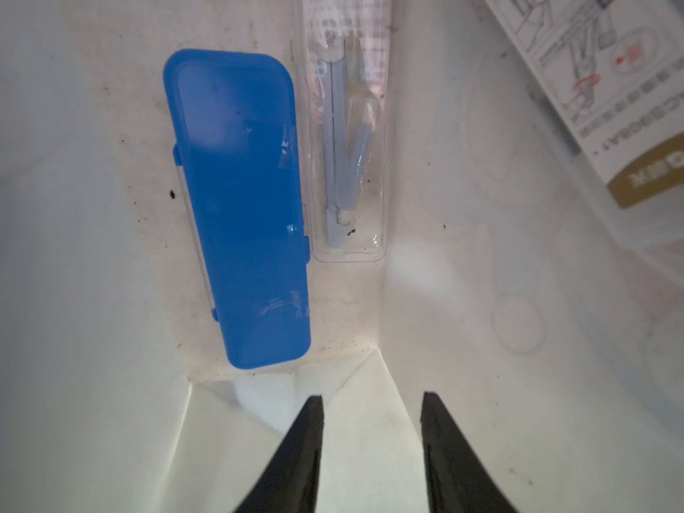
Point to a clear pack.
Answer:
(349,146)

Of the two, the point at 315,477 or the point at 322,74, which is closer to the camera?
the point at 315,477

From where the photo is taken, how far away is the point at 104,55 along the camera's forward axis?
139 mm

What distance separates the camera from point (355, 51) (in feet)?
0.46

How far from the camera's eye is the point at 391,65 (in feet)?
0.45

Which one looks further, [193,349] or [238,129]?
[193,349]

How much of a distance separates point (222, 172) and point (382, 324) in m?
0.16

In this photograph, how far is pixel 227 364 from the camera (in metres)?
0.24

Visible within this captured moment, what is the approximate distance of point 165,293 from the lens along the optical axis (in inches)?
7.86

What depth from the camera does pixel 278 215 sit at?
0.580ft

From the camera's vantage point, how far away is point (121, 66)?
142 millimetres

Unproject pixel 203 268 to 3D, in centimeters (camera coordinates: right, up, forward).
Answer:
(-8.8, -0.7, 19.2)

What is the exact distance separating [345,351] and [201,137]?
7.49 inches

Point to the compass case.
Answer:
[237, 208]

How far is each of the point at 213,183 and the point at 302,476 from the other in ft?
0.44

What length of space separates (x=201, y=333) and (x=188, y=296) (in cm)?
3.0

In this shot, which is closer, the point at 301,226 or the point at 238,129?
the point at 238,129

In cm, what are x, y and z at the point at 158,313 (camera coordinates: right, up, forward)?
(-11.9, -3.4, 19.7)

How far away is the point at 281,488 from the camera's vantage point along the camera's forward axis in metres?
0.06
